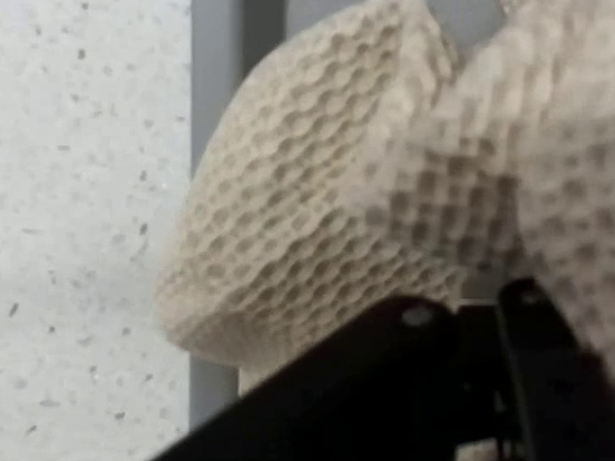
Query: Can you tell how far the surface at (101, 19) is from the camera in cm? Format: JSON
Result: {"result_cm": 20.9}
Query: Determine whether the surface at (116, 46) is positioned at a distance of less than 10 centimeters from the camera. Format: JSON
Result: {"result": false}
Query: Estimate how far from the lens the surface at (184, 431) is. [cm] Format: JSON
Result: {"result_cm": 23.1}
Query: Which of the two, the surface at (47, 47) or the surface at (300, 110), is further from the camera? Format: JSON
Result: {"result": "surface at (47, 47)"}
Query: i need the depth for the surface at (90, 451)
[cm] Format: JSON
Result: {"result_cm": 23.3}
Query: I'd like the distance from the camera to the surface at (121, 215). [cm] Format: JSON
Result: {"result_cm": 21.9}
